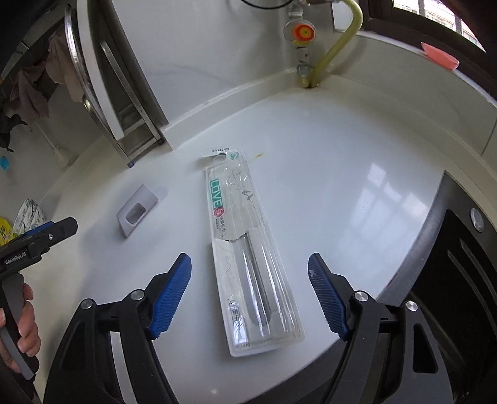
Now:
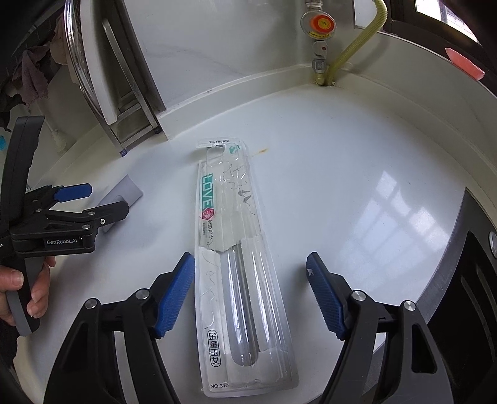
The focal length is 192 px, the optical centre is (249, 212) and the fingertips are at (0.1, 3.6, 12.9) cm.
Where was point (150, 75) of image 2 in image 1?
[151, 91]
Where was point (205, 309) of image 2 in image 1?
[226, 284]
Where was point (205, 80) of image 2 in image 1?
[202, 94]
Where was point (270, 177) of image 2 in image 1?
[268, 178]
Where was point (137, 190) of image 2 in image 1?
[153, 196]
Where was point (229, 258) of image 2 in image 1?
[240, 245]
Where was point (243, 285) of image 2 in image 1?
[254, 264]
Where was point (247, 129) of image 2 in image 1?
[243, 137]
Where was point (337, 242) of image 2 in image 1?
[335, 233]
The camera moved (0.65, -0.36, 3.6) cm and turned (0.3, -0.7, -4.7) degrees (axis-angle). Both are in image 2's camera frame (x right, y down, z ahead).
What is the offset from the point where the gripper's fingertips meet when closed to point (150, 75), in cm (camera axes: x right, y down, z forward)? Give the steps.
In image 1: (151, 91)
Lens distortion: too large to triangulate
Depth ≈ 17.9 cm
Right of the camera ≈ -13.0 cm
Down from the camera ≈ -17.9 cm
From the fingertips = (right, down, depth) - fingertips = (-13.0, -17.9, 17.9) - (0.1, 3.6, 12.9) = (-13.1, -21.5, 5.0) cm
Between the fingers? no
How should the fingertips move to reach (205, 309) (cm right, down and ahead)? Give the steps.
In image 1: (226, 284)
Lens distortion: too large to triangulate
Depth ≈ 11.3 cm
Right of the camera ≈ -2.9 cm
Down from the camera ≈ 6.4 cm
From the fingertips = (right, down, depth) - fingertips = (-2.9, 6.4, 11.3) - (0.1, 3.6, 12.9) = (-3.0, 2.8, -1.6) cm
Between the fingers? no
